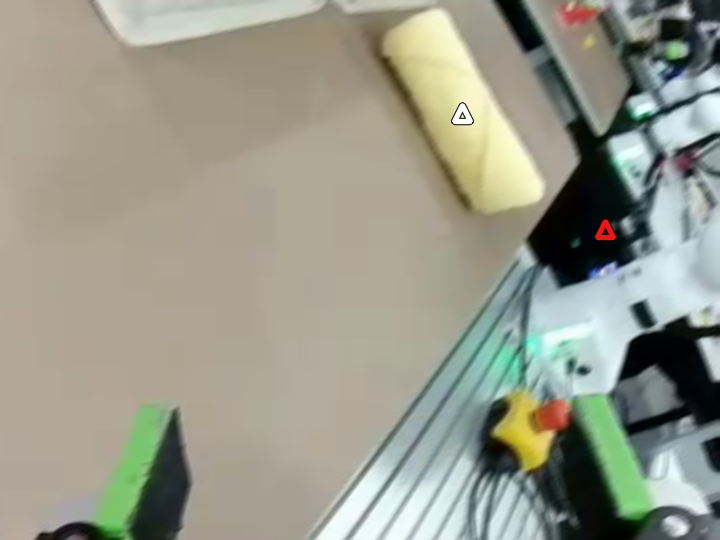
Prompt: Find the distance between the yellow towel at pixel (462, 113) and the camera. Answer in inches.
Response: 26.4

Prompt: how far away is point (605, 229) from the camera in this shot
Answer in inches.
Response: 79.2

